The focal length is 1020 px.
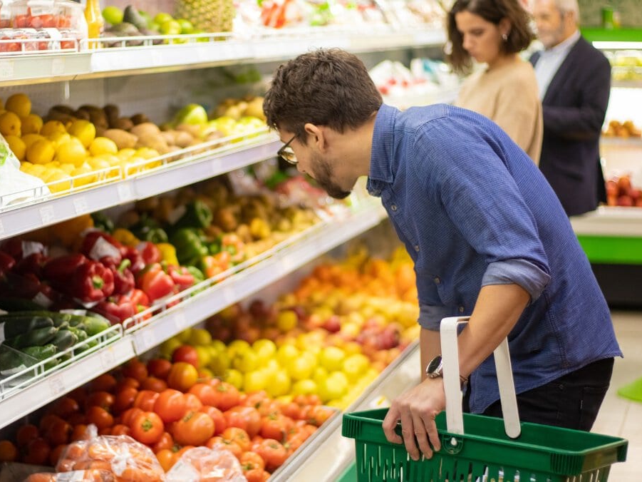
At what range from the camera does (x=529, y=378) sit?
220 centimetres

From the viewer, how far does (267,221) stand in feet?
15.5

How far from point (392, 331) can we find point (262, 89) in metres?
1.35

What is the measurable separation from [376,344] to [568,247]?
2637 mm

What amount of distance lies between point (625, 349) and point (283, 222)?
2.71 meters

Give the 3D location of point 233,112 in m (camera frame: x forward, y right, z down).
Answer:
(4.49, -0.39, -0.57)

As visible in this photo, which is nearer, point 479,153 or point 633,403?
point 479,153

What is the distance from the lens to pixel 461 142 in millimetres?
1910

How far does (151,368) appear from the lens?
389cm

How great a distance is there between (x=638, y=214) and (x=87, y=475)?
5361mm

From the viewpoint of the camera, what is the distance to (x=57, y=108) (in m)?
3.46

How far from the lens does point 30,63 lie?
239cm

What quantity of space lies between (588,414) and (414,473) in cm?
53

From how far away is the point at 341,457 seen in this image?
3.43 metres

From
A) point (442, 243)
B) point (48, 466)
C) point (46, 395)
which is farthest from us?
point (48, 466)

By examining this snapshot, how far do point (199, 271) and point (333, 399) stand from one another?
79 centimetres

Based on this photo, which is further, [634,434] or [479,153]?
[634,434]

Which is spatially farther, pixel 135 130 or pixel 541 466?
pixel 135 130

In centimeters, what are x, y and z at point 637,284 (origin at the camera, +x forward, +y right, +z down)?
(737, 225, 31)

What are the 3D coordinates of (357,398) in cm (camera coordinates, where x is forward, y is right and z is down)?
(401, 14, 62)

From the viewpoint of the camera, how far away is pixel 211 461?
318 cm

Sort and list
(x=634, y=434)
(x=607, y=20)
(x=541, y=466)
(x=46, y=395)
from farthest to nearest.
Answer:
(x=607, y=20)
(x=634, y=434)
(x=46, y=395)
(x=541, y=466)

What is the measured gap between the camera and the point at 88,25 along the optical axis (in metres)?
2.90
